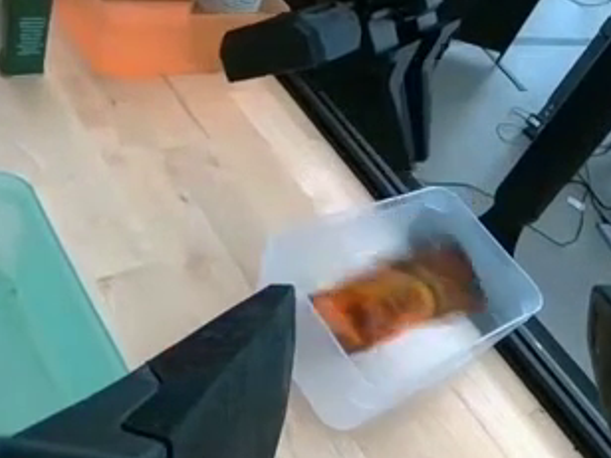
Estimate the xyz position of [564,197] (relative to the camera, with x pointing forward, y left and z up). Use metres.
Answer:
(2.406, -1.012, 0.123)

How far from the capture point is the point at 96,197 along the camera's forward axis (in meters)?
0.46

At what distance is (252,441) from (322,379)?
1.044ft

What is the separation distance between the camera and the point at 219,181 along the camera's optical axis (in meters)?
0.52

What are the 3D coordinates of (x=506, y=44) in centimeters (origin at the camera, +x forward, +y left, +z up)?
(301.3, -98.6, 90.4)

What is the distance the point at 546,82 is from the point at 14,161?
10.124 ft

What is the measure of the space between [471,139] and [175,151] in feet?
6.75

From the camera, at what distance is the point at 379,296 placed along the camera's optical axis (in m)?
0.43

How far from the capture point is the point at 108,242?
442mm

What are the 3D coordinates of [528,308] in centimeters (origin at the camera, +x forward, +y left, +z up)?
(45.7, -16.3, -5.8)

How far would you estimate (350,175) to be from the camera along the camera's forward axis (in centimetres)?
58.3

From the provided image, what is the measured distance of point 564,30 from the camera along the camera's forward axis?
147.50 inches

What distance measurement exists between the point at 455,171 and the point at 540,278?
0.48m

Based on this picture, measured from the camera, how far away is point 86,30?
538 millimetres

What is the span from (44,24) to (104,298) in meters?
0.22

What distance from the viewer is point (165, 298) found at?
42.9cm

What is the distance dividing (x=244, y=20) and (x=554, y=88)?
2882mm

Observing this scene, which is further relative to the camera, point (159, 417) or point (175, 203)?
point (175, 203)

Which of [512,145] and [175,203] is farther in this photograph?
[512,145]

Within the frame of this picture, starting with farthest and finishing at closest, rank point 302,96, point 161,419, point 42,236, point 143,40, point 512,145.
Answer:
1. point 512,145
2. point 302,96
3. point 143,40
4. point 42,236
5. point 161,419

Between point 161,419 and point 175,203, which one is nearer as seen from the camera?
point 161,419

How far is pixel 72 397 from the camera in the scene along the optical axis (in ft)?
1.20

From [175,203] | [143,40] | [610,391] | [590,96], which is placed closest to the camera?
[610,391]
